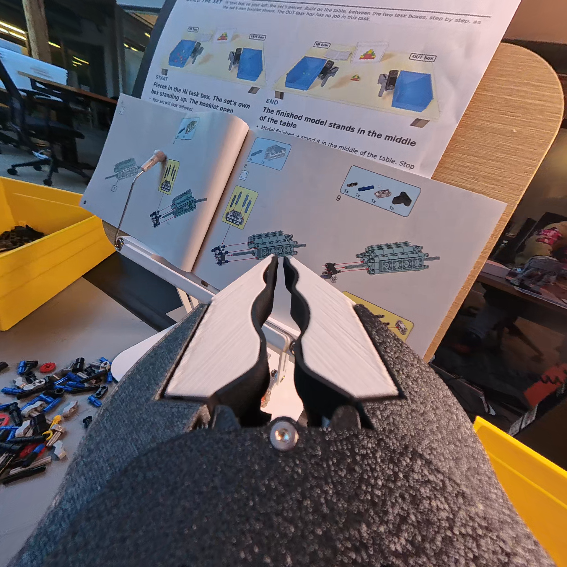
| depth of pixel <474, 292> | 80.3 inches |
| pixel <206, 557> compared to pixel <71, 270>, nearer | pixel <206, 557> |
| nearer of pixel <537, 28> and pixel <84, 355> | pixel <84, 355> |
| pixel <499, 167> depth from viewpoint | 5.5 inches |
